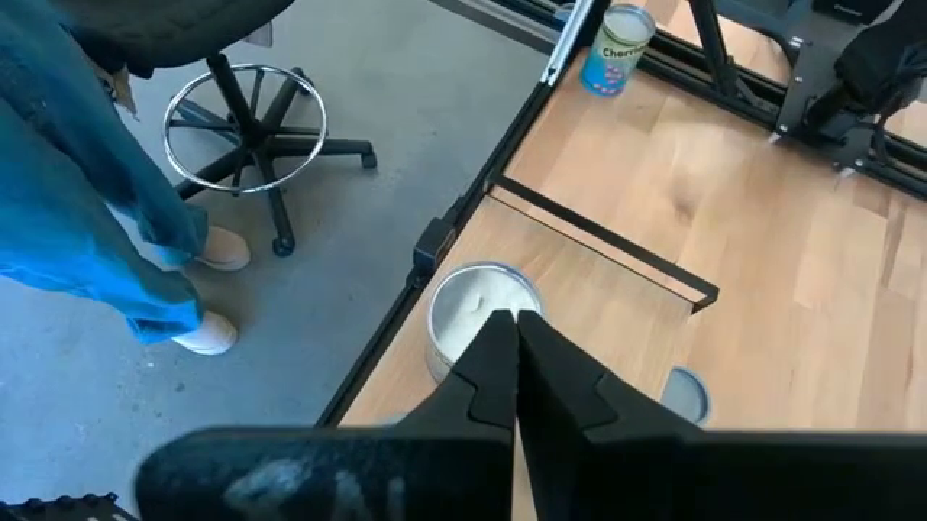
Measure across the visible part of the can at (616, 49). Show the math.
True span ≈ 6.2 cm
Endpoints: (595, 39), (637, 60)
Apparent span = √((637 − 595)² + (60 − 39)²) = 47 px
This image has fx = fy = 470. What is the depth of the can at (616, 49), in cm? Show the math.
Distance from the camera = focal length × true span / apparent span = 470 × 6.2 / 47 = 62.0 cm
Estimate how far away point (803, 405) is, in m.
0.511
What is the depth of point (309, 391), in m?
1.183
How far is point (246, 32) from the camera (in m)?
0.826
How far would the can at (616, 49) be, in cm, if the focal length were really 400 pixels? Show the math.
Distance from the camera = focal length × true span / apparent span = 400 × 6.2 / 47 = 52.8 cm
